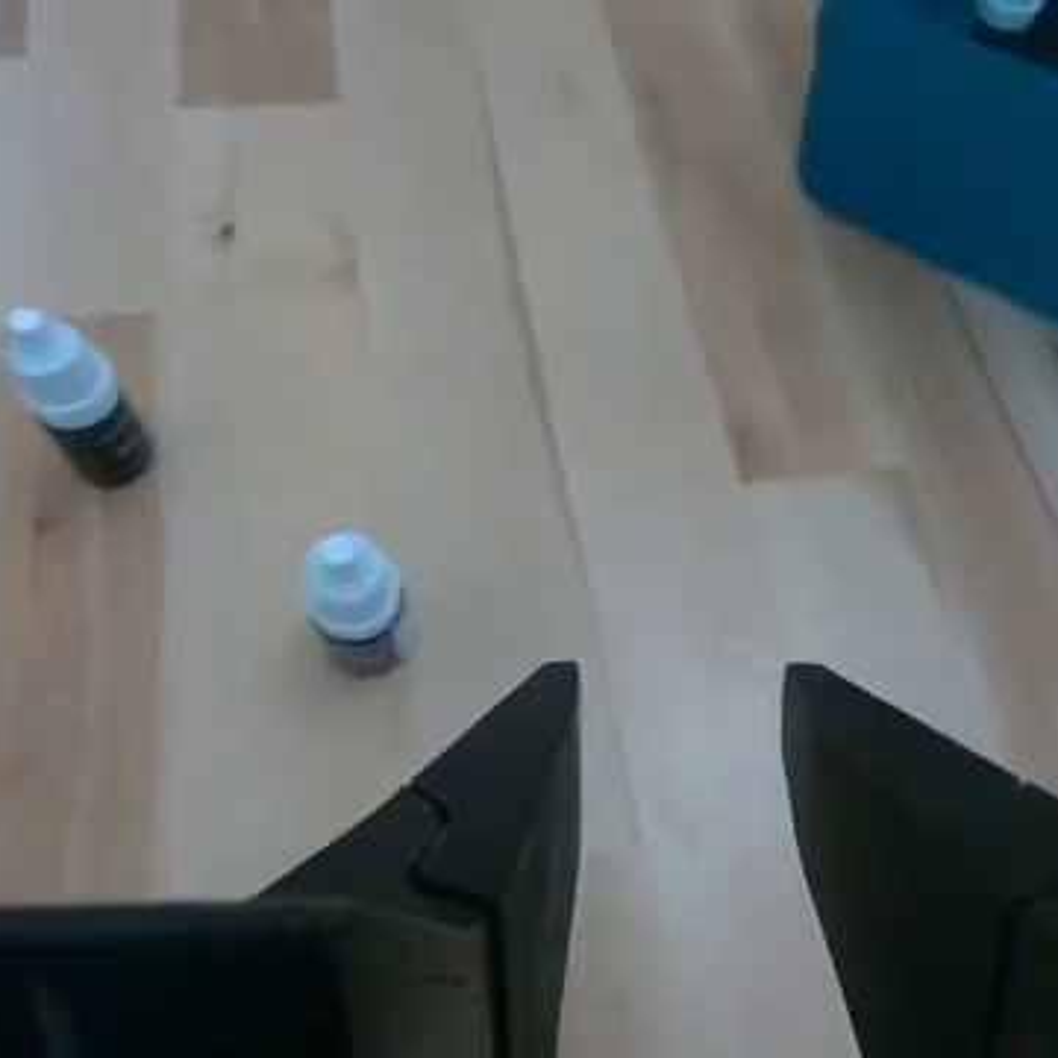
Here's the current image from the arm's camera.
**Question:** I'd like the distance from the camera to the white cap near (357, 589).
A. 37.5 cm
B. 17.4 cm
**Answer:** B. 17.4 cm

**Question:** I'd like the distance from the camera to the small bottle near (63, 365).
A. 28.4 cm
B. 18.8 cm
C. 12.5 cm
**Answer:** B. 18.8 cm

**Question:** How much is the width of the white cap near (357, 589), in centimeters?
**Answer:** 1.7 cm

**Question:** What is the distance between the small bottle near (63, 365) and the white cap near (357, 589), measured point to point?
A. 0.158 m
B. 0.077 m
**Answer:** B. 0.077 m

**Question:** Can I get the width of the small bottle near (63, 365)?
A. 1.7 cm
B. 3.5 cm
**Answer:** A. 1.7 cm

